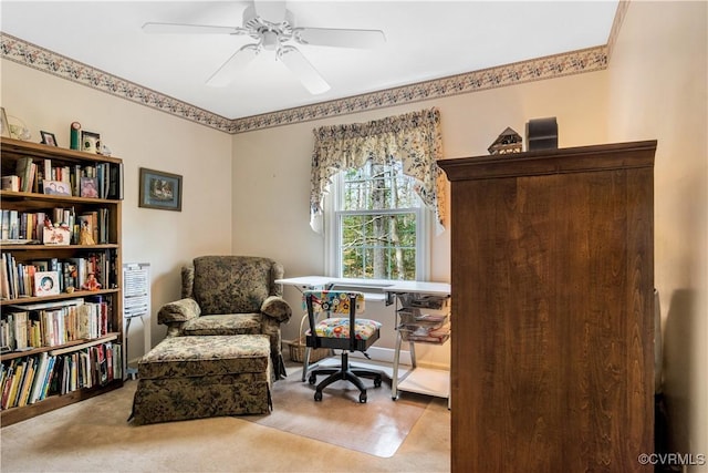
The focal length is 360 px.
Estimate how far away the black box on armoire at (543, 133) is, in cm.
115.0
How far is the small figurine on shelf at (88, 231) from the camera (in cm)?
266.2
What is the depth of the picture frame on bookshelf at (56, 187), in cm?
249.6
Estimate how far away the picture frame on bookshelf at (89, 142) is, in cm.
279.5
